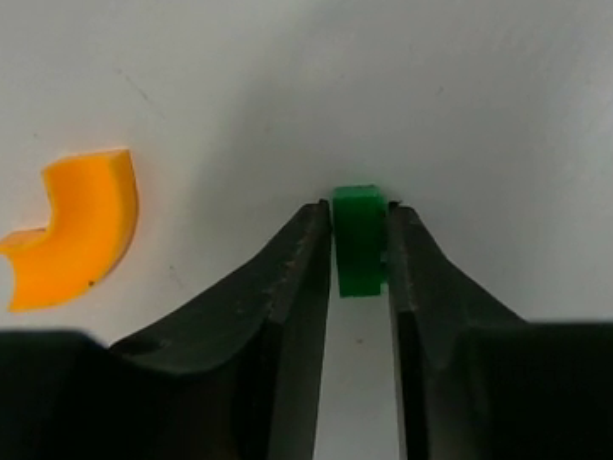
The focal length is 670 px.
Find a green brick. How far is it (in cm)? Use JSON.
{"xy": [357, 246], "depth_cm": 14.2}
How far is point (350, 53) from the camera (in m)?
0.137
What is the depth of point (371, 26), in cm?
13.6
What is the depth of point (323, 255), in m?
0.127
